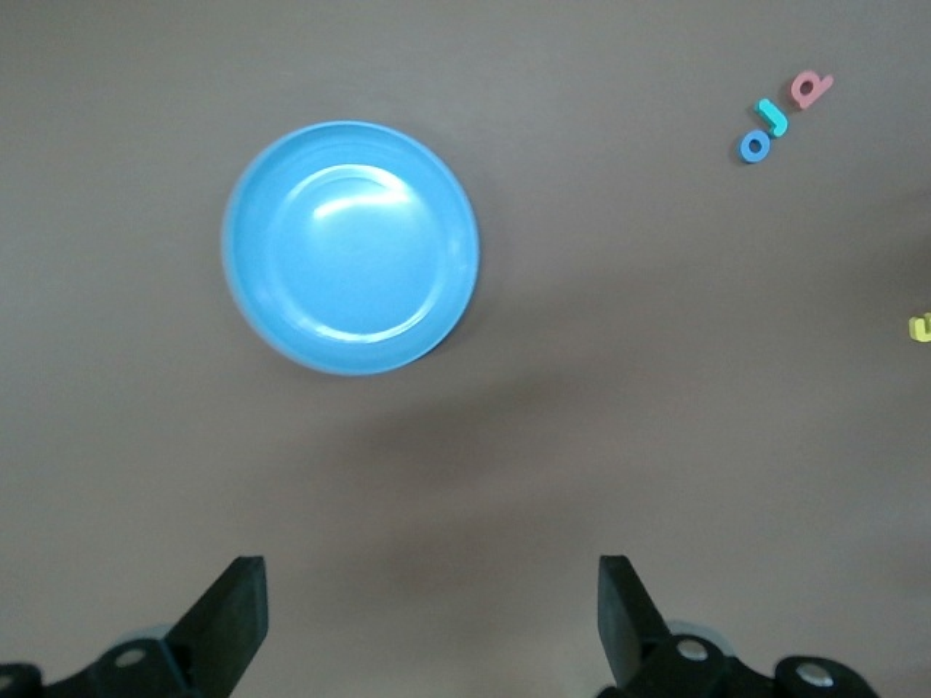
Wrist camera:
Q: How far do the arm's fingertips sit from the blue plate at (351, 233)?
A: 13.6 inches
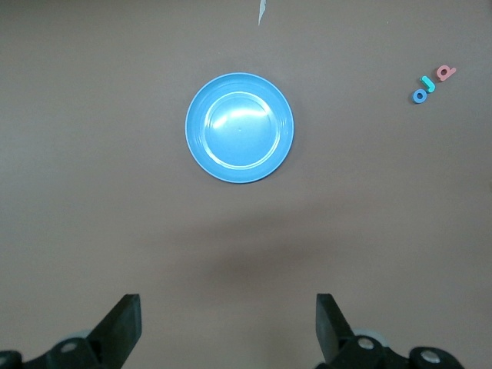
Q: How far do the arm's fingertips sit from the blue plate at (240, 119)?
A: 17.1 inches
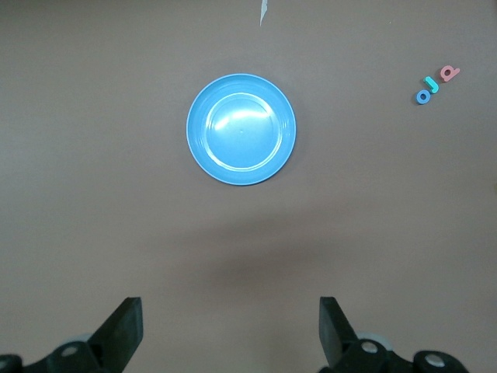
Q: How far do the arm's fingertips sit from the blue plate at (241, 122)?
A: 17.1 inches
